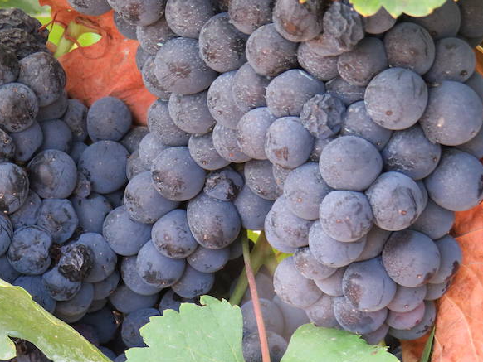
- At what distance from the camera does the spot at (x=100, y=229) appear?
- about 31 cm
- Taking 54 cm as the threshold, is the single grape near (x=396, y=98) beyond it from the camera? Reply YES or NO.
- NO
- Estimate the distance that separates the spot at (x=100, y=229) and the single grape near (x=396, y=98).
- about 10 cm
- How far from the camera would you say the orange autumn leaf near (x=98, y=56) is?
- about 33 cm
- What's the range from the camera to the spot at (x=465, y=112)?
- about 25 cm
